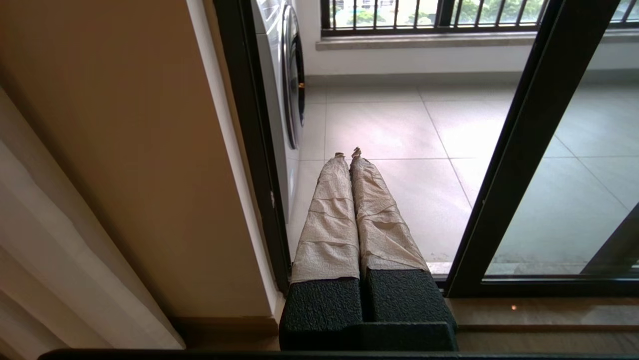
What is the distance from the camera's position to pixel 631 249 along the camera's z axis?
858 millimetres

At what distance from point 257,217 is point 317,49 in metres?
1.678

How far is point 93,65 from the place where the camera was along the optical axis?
0.368m

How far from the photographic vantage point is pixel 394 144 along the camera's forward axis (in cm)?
166.0

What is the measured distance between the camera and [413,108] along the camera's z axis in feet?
6.209

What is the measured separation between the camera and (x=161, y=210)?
1.719ft

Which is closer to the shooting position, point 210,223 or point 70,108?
point 70,108

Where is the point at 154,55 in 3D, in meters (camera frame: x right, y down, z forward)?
(-0.194, -0.151, 0.373)

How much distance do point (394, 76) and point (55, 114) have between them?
2.083 metres

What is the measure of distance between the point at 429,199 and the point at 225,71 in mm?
1096

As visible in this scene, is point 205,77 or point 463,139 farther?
point 463,139

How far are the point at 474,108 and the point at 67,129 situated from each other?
193.4 cm

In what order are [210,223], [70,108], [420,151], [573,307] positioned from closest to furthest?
[70,108] → [210,223] → [573,307] → [420,151]

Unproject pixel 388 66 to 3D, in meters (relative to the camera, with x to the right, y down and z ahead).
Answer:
(0.452, -0.789, 2.146)

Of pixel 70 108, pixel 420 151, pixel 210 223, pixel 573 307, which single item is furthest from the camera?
pixel 420 151

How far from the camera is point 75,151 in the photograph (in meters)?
0.431

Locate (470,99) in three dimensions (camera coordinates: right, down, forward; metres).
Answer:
(0.903, -0.519, 1.936)

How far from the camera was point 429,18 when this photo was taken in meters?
2.142

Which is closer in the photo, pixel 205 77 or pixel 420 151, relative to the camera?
pixel 205 77

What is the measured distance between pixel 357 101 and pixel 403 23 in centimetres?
69.8

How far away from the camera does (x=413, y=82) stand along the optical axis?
2.117 metres

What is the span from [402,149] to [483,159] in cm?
38.4

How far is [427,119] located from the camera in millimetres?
1808
